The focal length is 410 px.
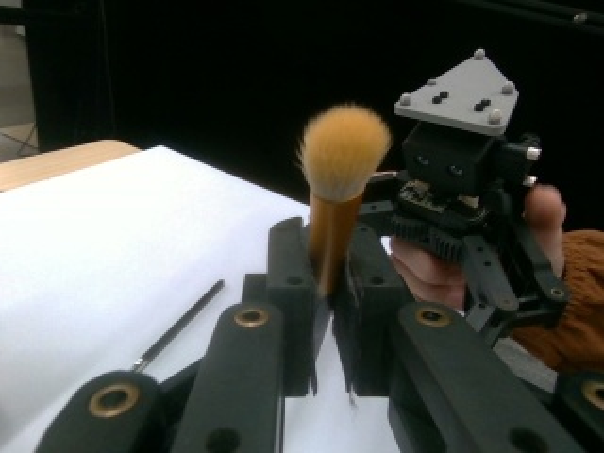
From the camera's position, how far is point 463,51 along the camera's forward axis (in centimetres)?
91.5

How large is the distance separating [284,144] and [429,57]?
0.422 metres

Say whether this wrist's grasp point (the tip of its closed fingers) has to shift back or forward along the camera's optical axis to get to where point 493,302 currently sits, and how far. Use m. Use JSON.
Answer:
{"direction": "forward", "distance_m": 0.065}

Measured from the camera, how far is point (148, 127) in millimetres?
1348

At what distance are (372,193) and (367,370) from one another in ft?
0.597

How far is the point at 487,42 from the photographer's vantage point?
0.906m

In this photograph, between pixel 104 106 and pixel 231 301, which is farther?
pixel 104 106

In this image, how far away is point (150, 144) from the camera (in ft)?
4.525

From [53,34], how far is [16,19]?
120 mm

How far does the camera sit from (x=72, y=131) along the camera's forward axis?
1.337 metres

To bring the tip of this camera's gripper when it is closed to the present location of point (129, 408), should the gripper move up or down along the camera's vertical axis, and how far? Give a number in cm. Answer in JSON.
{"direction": "down", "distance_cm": 1.7}

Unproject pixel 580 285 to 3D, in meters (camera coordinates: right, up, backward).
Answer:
(0.181, -0.039, -0.275)

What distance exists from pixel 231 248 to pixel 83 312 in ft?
0.542

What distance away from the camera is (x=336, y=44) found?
993 millimetres

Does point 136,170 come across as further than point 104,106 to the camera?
No

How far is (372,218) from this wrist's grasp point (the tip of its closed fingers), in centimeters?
12.9

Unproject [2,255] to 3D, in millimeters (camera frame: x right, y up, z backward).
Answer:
(-256, -25, -332)

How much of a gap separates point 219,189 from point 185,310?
24.3 centimetres

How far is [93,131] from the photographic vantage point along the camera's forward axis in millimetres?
1395

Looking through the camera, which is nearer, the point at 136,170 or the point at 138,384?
the point at 138,384

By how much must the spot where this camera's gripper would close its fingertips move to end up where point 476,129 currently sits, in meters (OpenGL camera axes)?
(0.074, 0.050, -0.075)

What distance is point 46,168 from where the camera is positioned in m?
0.518

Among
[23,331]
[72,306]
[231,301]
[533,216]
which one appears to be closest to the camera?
[533,216]

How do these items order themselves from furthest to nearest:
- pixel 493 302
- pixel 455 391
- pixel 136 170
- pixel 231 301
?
pixel 136 170 → pixel 231 301 → pixel 493 302 → pixel 455 391

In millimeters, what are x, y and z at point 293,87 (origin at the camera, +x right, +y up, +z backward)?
(-23, 364, -1071)

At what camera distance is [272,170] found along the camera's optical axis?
3.876ft

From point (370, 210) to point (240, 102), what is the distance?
997 millimetres
